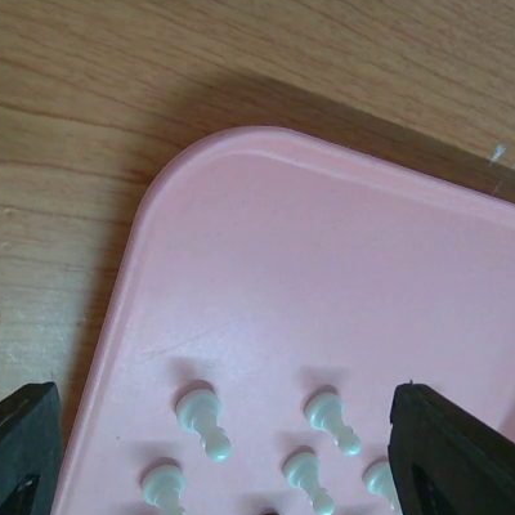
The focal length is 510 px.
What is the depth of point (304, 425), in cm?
20.0
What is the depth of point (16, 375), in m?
0.149
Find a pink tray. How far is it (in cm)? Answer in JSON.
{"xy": [295, 265], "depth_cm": 16.6}
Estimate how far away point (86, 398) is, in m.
0.151
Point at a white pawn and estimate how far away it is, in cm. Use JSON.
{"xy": [197, 410], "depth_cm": 16.7}
